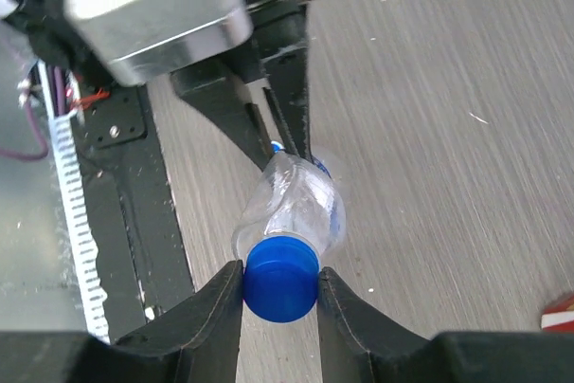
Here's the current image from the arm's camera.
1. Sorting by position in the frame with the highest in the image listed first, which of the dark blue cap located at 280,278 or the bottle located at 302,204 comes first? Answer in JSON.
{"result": "the bottle"}
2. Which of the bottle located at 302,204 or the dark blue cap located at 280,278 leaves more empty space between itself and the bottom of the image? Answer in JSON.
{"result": "the bottle"}
